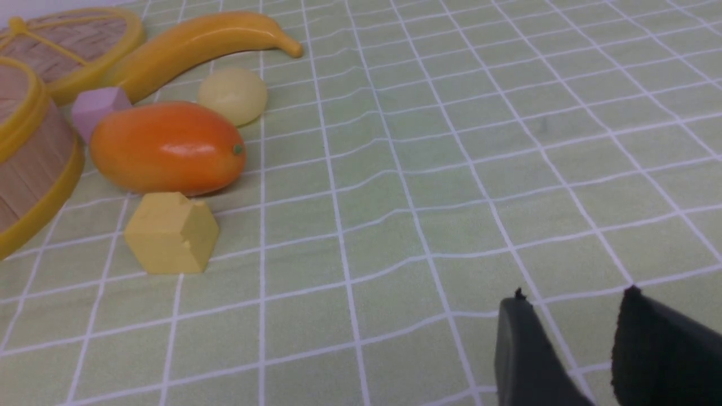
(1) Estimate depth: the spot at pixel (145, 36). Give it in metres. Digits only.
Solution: 0.565
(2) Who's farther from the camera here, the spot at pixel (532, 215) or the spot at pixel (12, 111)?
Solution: spot at pixel (12, 111)
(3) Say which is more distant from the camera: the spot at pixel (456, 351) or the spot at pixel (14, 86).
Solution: spot at pixel (14, 86)
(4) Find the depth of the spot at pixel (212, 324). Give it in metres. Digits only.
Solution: 0.280
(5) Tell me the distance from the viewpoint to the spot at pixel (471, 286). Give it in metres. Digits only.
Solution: 0.273
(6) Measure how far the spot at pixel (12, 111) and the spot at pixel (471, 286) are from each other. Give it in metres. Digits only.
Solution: 0.349
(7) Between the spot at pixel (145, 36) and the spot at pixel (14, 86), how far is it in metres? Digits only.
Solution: 0.194
